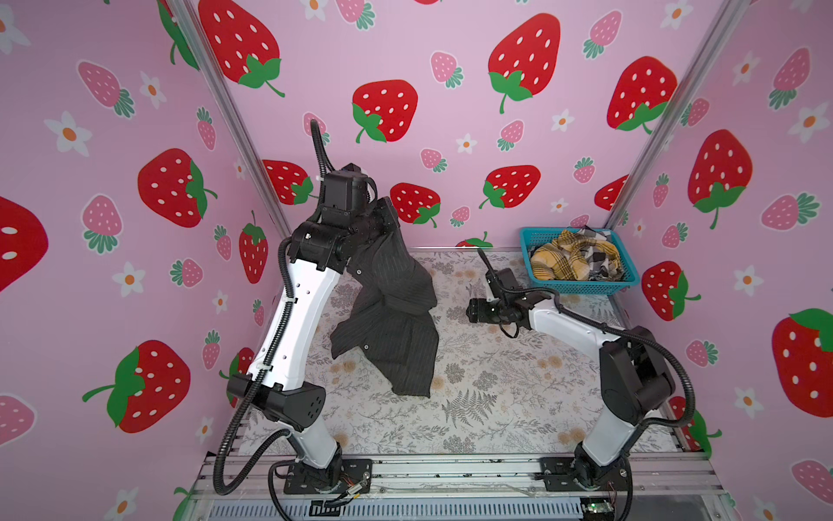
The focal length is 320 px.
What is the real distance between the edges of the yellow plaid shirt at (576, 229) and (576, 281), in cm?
22.5
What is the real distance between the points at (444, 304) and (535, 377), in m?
0.363
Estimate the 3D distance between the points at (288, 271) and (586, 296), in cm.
99.0
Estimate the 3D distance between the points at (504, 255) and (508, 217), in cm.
14.8
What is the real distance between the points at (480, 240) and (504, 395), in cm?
60.4
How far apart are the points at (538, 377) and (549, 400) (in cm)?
6.4
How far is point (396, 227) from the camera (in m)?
0.609
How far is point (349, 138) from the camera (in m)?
0.940
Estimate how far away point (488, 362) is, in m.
0.943
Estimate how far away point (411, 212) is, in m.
1.150
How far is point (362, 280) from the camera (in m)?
0.856
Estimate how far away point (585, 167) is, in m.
1.012
